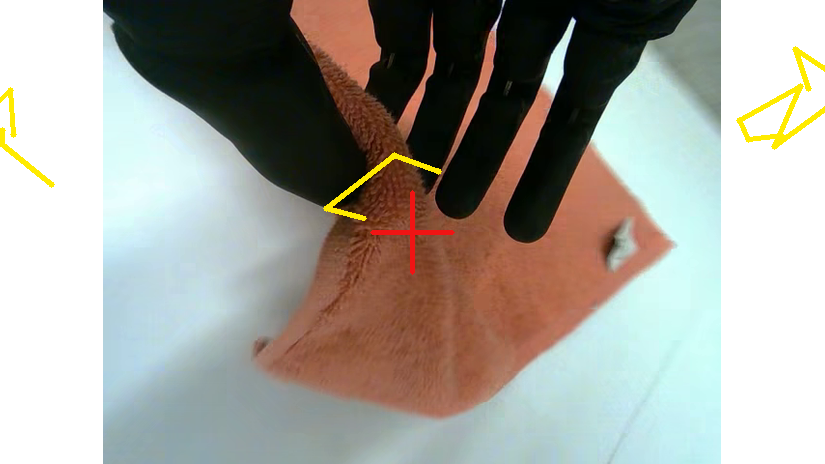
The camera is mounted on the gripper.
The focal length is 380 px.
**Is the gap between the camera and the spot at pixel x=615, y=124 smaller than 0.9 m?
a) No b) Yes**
b)

